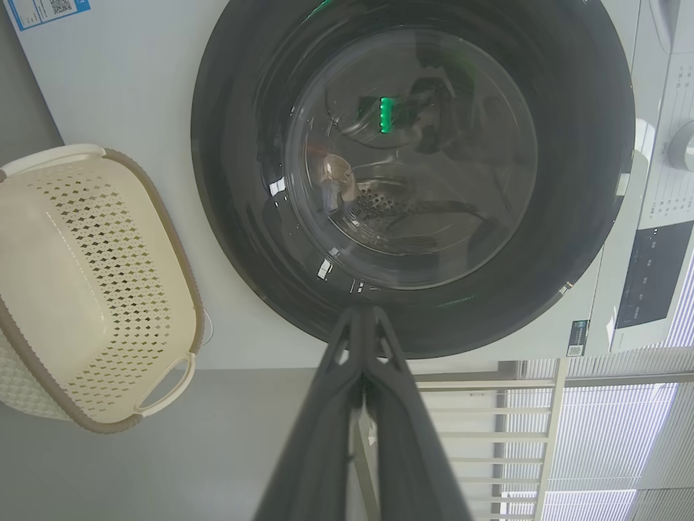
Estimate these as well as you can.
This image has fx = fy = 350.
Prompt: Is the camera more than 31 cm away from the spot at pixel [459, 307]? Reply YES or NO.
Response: YES

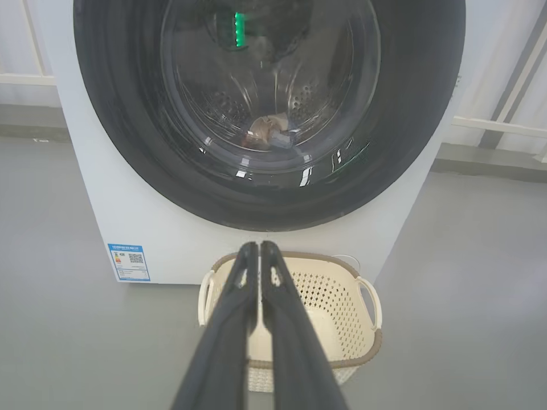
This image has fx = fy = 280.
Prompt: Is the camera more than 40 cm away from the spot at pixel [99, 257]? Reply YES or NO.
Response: YES

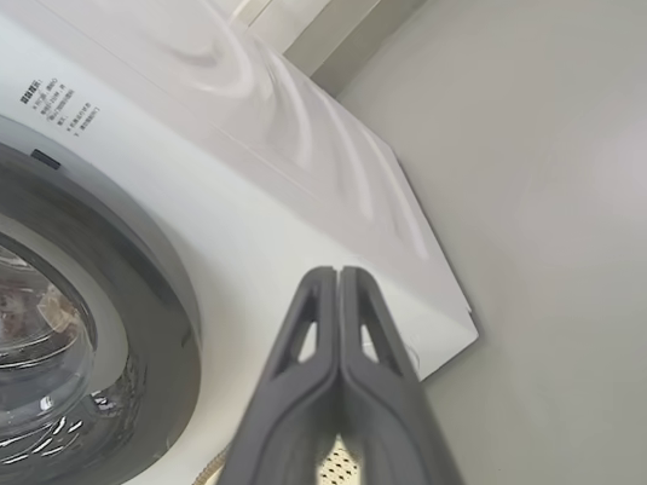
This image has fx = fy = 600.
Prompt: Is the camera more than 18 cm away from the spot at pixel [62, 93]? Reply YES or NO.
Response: YES

